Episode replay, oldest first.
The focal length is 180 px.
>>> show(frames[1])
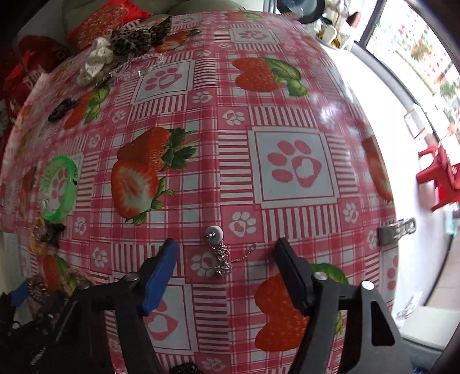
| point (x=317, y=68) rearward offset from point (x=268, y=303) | 61 millimetres |
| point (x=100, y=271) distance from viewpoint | 119 millimetres |
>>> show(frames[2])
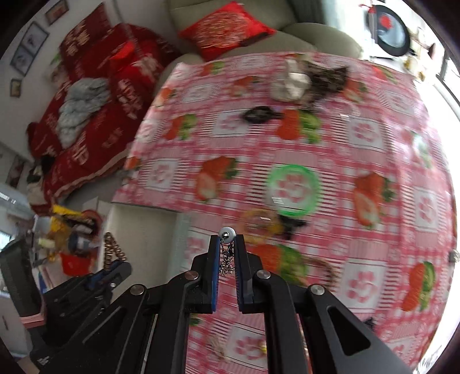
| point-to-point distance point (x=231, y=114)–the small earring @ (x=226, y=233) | 287 millimetres |
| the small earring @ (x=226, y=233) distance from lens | 126 millimetres |
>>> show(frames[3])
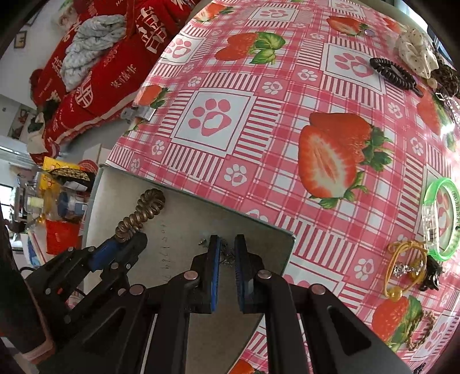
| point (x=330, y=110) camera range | 121 millimetres |
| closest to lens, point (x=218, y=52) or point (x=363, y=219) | Point (x=363, y=219) |
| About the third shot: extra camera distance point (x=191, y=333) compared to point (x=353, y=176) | 20 millimetres |
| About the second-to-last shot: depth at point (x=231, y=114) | 336 millimetres |
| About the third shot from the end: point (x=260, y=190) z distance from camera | 133 millimetres |
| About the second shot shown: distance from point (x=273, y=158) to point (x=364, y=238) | 186 millimetres |
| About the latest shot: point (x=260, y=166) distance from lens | 138 millimetres |
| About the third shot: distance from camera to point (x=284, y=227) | 124 millimetres |
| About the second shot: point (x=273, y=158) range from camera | 269 millimetres |
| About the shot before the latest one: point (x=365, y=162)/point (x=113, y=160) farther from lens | Point (x=113, y=160) |
